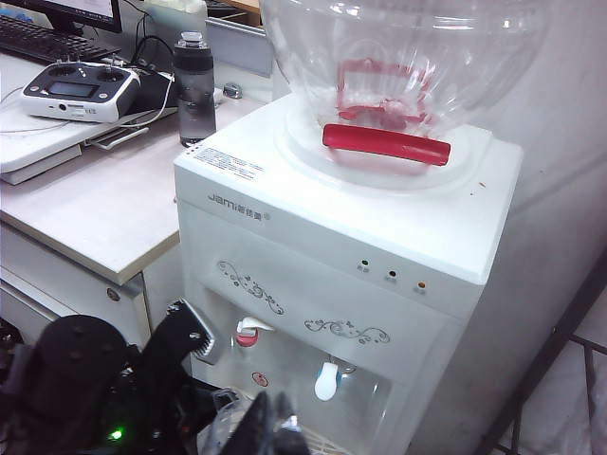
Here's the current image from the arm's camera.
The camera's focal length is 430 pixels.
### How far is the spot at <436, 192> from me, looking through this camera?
About 40.3 centimetres.

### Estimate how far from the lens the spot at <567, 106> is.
About 50.1 centimetres.

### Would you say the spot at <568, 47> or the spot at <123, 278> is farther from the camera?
The spot at <123, 278>.

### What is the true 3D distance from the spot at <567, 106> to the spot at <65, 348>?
About 55.8 centimetres.

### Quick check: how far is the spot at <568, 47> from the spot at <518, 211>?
About 21.0 centimetres.

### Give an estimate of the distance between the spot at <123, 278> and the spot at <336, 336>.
About 32.7 centimetres.

